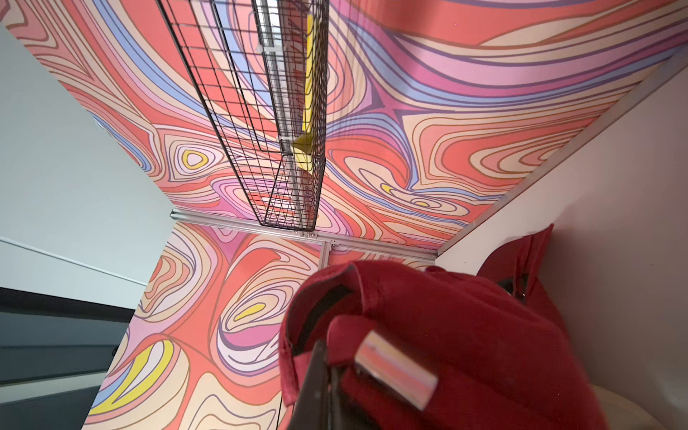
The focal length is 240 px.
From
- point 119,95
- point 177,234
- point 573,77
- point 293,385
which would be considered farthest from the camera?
point 177,234

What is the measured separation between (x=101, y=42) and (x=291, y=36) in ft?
1.16

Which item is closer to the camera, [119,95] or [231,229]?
[119,95]

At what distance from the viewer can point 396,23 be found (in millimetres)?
307

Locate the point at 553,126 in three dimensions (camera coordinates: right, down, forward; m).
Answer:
(0.347, -0.129, 0.378)

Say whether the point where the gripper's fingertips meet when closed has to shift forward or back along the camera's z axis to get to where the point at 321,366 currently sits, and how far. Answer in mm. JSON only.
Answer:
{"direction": "back", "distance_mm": 18}

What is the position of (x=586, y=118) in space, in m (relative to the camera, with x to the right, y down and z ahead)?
(0.379, -0.133, 0.358)

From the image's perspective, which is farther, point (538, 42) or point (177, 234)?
point (177, 234)

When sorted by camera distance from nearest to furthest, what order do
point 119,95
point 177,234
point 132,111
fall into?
point 119,95 → point 132,111 → point 177,234

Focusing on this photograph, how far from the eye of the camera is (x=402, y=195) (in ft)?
1.99

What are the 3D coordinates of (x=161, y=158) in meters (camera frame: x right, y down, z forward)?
(-0.469, -0.142, 0.660)

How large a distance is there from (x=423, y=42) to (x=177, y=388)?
0.94 metres

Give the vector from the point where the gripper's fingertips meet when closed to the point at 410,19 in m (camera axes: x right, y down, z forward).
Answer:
(0.097, -0.278, 0.205)

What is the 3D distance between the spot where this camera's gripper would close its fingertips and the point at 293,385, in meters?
0.04

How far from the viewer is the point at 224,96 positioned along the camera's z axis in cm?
44.7

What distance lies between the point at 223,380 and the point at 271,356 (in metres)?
0.14

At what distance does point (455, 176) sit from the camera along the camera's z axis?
0.51 m

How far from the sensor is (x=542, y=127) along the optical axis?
383 mm

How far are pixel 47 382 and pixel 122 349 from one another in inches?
63.08

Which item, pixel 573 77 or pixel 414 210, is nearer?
pixel 573 77

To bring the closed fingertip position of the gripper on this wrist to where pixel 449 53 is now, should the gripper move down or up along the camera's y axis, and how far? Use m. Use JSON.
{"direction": "up", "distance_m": 0.252}

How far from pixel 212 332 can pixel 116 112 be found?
1.966 feet

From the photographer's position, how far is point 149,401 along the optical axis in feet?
2.18

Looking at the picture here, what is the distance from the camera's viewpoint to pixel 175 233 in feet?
2.86

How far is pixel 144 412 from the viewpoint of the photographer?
0.65 meters

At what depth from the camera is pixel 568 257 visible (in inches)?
13.61

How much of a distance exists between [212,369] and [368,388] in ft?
2.67
